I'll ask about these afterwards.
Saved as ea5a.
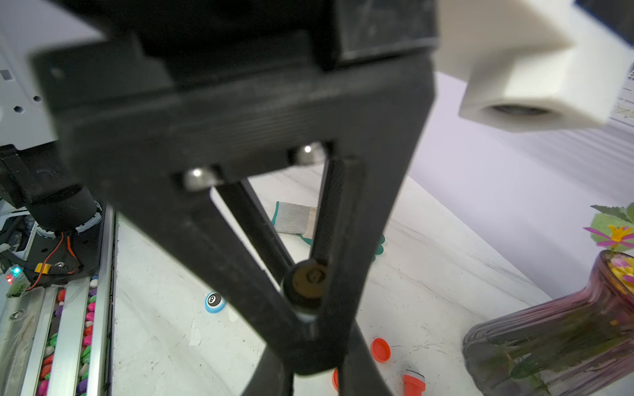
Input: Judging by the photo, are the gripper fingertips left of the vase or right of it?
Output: left
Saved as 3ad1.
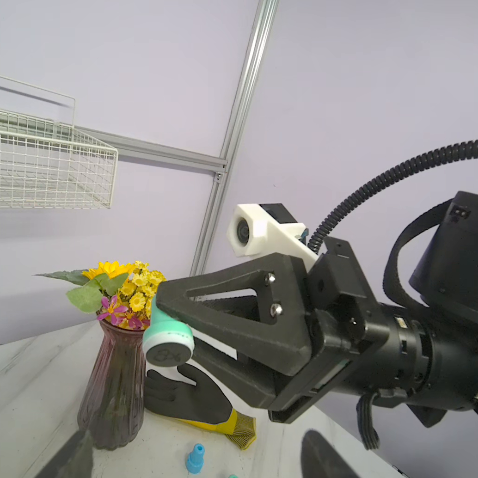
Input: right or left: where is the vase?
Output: left
